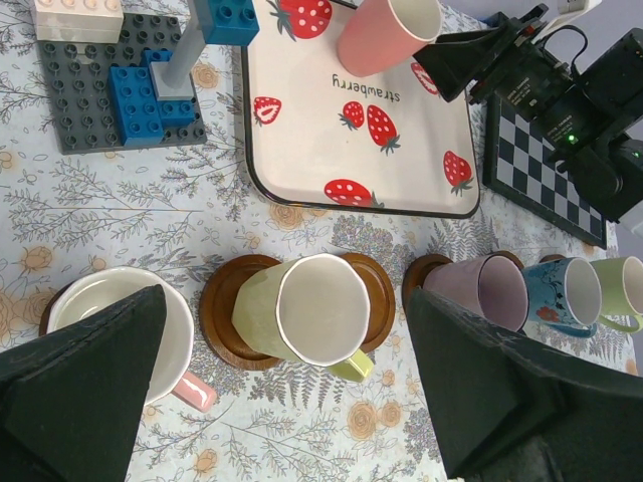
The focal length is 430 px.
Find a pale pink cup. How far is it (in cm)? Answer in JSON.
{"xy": [392, 25], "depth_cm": 44.8}
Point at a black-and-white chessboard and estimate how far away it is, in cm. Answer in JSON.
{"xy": [519, 176], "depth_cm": 65.4}
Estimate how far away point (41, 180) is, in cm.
34.8
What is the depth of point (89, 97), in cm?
36.8
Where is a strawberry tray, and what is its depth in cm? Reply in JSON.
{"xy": [360, 145], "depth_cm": 52.3}
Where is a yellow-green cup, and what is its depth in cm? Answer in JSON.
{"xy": [300, 316], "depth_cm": 39.2}
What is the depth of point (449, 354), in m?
0.113
